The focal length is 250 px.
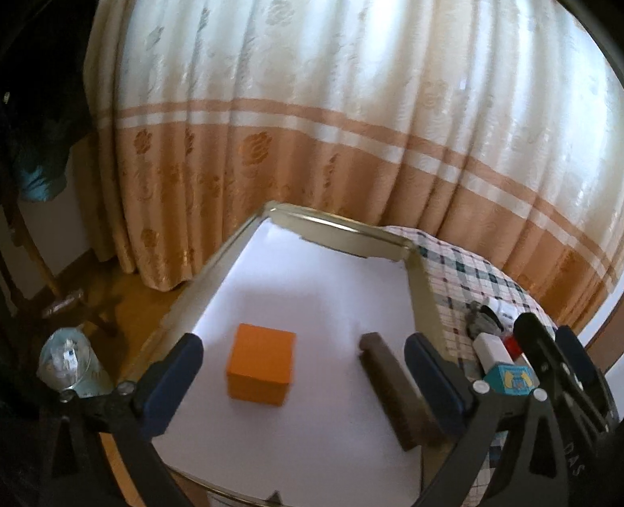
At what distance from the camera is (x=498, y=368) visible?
6.95 inches

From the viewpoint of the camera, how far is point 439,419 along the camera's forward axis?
6.3 centimetres

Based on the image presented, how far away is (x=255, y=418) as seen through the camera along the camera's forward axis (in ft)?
0.429

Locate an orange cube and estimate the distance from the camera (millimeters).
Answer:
(262, 368), 126 millimeters

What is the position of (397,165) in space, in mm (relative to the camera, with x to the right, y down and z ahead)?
(171, -176, 446)

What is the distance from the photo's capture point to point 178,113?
1.766 feet

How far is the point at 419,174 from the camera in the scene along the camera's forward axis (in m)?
0.450

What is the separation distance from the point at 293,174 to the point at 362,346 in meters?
0.475

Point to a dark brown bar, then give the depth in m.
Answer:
(394, 388), 0.143 m

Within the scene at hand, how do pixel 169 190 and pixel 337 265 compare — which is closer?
pixel 337 265

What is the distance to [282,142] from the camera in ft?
1.794

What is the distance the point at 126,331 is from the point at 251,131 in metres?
0.824

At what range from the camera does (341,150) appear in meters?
0.498

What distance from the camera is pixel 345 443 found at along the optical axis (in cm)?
12.7

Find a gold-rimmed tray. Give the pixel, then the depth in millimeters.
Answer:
(342, 232), 308 millimeters

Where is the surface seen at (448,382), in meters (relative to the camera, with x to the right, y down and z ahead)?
(0.048, 0.043, 0.067)

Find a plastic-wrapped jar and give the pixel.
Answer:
(69, 364)

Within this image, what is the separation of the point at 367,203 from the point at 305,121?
226 millimetres

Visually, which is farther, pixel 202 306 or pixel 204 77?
pixel 204 77

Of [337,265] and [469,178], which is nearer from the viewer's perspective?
[337,265]

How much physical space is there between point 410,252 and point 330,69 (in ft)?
1.190
